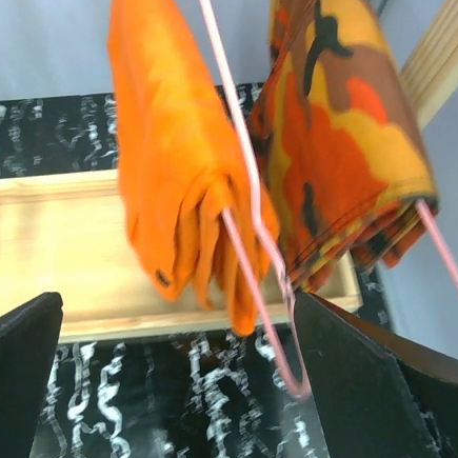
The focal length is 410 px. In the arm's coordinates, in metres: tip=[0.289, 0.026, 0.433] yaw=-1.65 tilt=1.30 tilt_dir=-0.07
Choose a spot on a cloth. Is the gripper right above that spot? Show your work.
Cloth: pixel (182, 172)
Spot straight below the gripper: (185, 397)
Error right in the picture ~ 0.002 m
Error up in the picture ~ 0.101 m
Picture right, in the arm's axes = (cos(yaw), sin(yaw)) = (cos(-1.65), sin(-1.65)) = (-0.079, -0.997)
Picture up, in the arm's axes = (-sin(yaw), cos(yaw)) = (0.997, -0.079)
Move = error right * picture right + error up * picture up = 0.002 * (-0.079, -0.997) + 0.101 * (0.997, -0.079) = (0.101, -0.010) m
New position = tip + move = (0.289, 0.026) + (0.101, -0.010) = (0.390, 0.016) m
Distance to move = sqrt(0.101**2 + (-0.010)**2) = 0.101 m
Lined up (within 0.02 m)? 0.101 >= 0.02, so no
